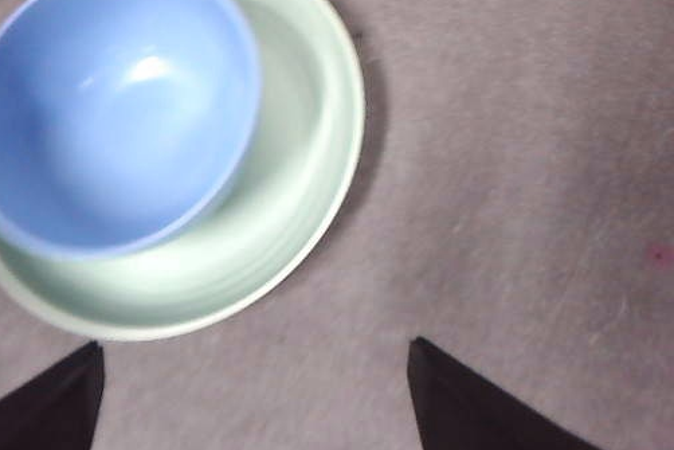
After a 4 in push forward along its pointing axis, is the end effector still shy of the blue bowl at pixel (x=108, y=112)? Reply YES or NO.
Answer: YES
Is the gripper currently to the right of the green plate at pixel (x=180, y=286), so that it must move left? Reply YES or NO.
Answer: YES
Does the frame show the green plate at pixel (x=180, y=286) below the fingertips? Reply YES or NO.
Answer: NO
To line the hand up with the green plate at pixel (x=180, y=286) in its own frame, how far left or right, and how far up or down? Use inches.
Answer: 1.4 in to the left / 2.6 in down
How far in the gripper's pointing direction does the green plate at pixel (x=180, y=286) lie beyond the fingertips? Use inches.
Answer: 6.1 in
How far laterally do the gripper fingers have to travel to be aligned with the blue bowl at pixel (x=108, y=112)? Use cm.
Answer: 8.0 cm to the left
